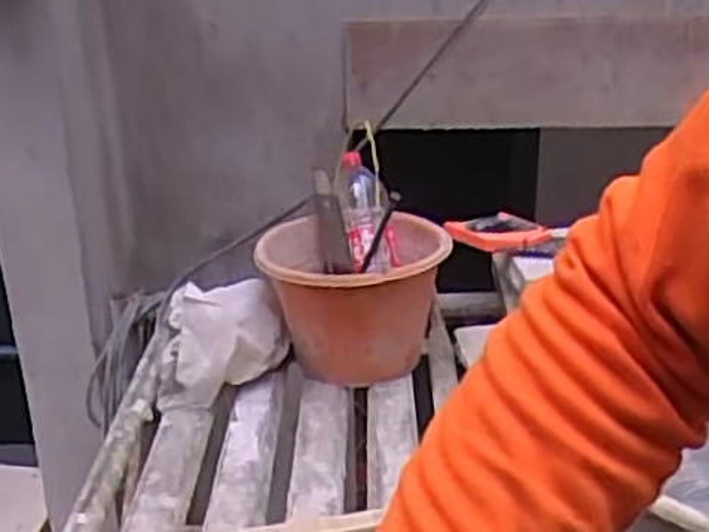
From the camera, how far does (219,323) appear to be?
1321 millimetres

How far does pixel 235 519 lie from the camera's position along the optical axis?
1.092 m

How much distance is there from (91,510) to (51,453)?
862mm

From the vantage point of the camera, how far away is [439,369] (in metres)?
1.421

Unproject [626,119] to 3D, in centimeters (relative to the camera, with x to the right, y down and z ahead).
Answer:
(49.0, -26.4, 170.9)

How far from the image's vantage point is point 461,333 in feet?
4.527

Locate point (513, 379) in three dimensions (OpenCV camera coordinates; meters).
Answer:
(0.064, 0.046, 0.385)

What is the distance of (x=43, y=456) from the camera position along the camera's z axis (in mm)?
1970

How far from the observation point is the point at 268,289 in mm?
1331

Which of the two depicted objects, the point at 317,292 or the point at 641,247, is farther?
the point at 317,292

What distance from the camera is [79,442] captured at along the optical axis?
1.926m

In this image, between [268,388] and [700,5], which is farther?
[700,5]

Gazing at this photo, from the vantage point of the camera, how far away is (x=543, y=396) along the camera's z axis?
0.375m

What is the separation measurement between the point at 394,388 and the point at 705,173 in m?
1.057

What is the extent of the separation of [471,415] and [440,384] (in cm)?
100.6

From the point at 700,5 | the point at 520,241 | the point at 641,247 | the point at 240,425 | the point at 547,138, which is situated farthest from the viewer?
the point at 547,138

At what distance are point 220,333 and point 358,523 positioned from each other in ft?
1.340

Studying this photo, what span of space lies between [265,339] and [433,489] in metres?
1.001

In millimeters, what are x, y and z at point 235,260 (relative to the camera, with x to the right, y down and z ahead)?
(-220, -10, 1776)

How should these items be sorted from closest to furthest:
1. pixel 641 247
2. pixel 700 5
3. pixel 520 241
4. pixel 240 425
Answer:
pixel 641 247 → pixel 240 425 → pixel 520 241 → pixel 700 5

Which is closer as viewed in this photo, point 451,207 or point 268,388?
point 268,388

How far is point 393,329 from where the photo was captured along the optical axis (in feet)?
4.527

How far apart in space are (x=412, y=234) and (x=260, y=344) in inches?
11.20
